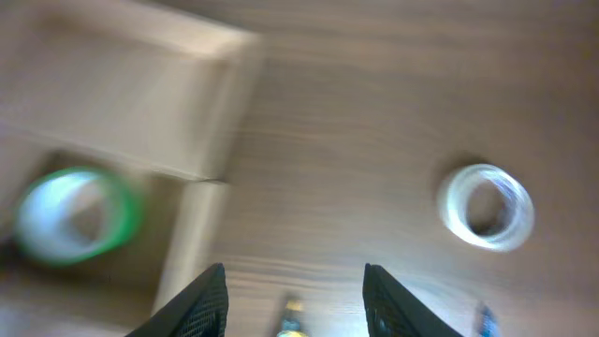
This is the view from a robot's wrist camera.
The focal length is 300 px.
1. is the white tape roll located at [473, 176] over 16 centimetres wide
no
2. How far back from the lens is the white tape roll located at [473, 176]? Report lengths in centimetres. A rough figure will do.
38 centimetres
